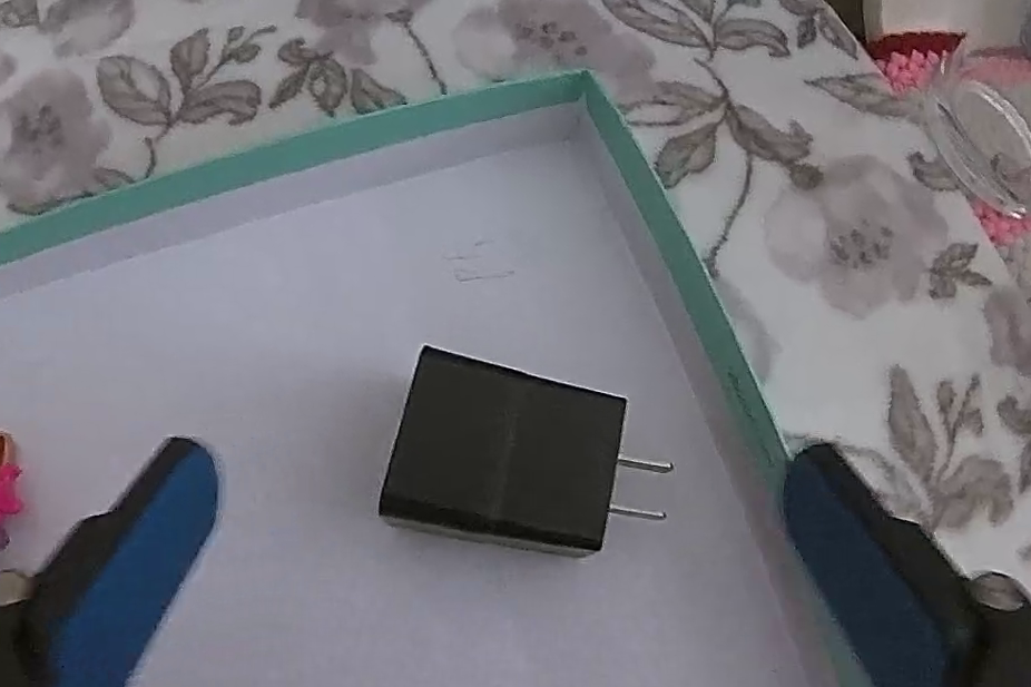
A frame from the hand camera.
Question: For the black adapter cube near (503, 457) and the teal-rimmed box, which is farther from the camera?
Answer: teal-rimmed box

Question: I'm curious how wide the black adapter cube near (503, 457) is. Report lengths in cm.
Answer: 5.0

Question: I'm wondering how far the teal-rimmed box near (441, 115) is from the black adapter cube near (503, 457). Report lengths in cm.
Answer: 10.5

